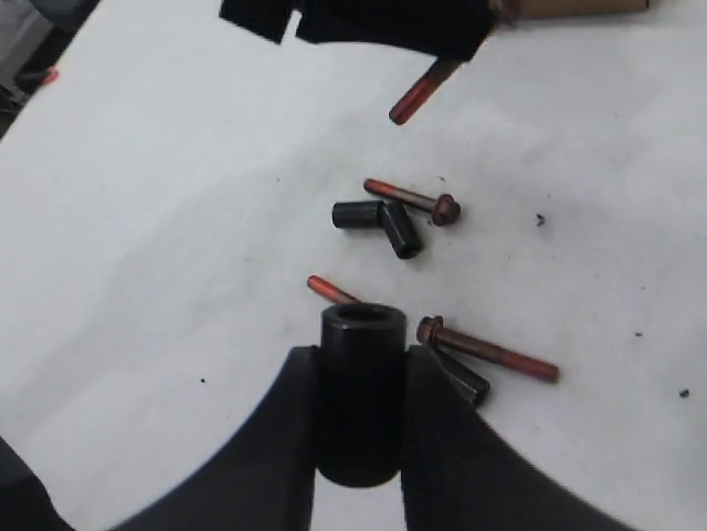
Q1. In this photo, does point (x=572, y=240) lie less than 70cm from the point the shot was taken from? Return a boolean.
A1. True

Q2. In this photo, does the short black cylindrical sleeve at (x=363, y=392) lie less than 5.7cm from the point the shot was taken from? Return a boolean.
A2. False

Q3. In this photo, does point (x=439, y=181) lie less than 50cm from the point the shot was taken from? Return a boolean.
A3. True

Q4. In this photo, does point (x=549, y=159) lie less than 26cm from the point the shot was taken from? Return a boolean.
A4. False

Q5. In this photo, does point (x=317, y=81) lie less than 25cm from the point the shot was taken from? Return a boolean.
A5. False

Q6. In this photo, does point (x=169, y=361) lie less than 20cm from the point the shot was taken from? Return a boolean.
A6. False

